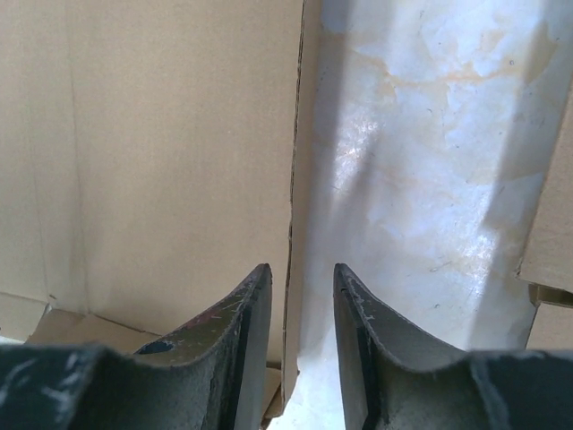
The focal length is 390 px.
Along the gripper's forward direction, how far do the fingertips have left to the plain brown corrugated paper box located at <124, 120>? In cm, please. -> Roughly 8.2 cm.
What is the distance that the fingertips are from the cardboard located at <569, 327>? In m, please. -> Looks like 0.092 m.
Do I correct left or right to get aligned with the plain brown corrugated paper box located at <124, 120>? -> That's left.
